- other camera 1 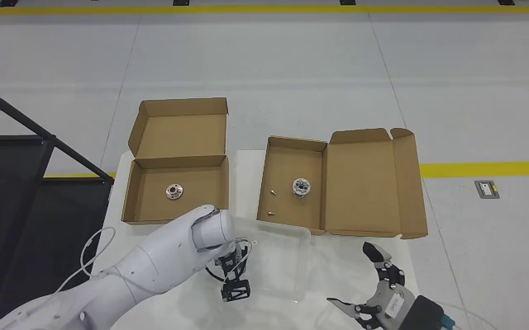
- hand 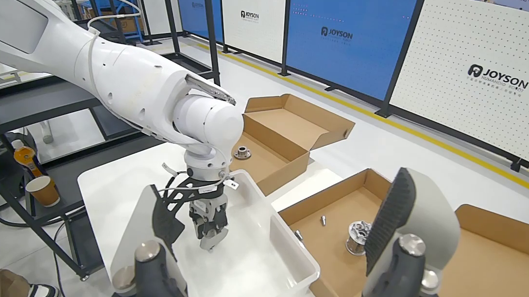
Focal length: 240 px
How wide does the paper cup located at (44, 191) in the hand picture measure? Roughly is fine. 4 inches
